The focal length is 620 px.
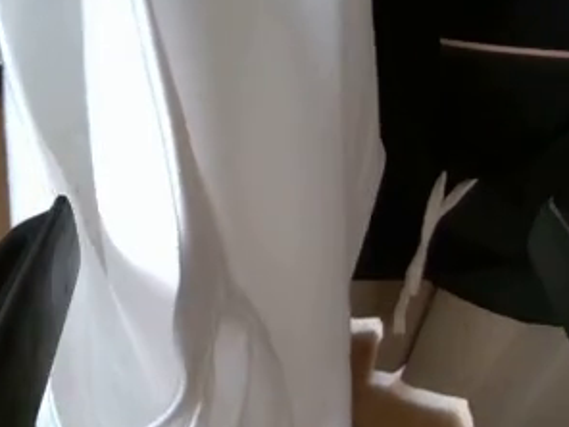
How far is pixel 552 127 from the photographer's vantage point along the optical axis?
496 mm

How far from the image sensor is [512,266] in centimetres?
60.0

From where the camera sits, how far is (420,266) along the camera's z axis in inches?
23.82

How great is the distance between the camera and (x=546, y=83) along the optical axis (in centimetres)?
48.0

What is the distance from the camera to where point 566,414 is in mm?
1050

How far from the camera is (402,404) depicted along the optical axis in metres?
1.35

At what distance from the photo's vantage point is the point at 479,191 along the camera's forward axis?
1.744 feet

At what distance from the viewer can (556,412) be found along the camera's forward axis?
1.05m

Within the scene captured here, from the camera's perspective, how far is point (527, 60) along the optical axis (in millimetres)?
474
